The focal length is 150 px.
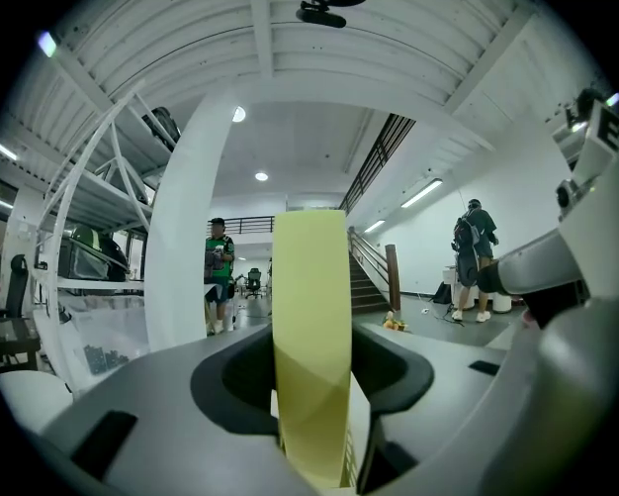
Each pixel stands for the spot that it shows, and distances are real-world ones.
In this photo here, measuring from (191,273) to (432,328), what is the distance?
97.05 inches

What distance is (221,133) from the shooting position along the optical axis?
2.840ft

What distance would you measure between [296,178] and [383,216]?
4.579 meters

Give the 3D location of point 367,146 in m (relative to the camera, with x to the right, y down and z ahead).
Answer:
(2.409, -4.287, 5.316)

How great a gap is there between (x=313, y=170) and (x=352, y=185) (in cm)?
295.5

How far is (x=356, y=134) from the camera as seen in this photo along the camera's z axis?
485.6cm

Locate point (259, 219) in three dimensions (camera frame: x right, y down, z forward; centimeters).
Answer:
(-238.9, -137.5, 688.2)

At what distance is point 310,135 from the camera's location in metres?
4.821

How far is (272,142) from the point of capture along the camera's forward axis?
4.905 metres

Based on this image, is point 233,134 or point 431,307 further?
point 233,134

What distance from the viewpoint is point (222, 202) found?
6.668m

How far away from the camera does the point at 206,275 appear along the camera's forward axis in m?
1.403

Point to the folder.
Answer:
(309,321)

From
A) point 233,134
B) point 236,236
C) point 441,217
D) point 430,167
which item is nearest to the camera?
point 430,167

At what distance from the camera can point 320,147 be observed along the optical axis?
5.403m

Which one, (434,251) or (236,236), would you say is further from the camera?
(236,236)

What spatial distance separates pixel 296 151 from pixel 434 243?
19.092 ft

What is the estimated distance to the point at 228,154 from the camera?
196.45 inches
